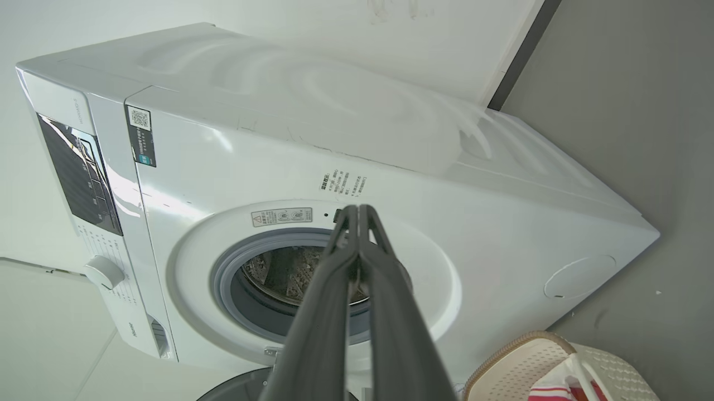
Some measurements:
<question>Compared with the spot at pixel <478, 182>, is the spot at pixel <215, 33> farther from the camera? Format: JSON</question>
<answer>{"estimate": true}</answer>
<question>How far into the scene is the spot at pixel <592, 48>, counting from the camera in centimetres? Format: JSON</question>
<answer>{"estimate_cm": 59.6}</answer>
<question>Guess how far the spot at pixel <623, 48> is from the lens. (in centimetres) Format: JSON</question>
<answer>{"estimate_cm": 52.1}</answer>
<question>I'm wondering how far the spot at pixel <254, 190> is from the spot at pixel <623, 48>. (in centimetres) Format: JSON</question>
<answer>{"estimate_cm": 74.5}</answer>
